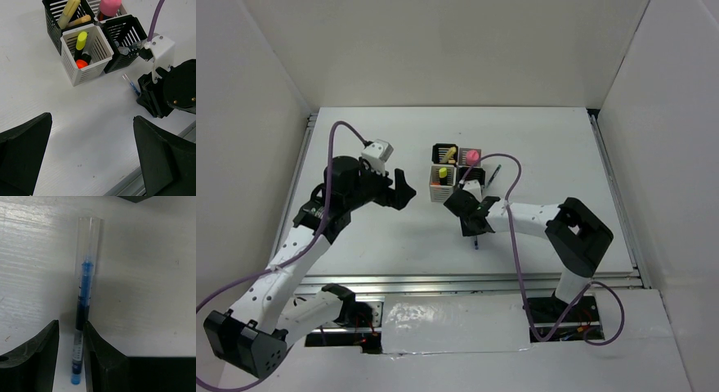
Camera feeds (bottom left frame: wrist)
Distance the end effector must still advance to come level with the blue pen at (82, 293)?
18 millimetres
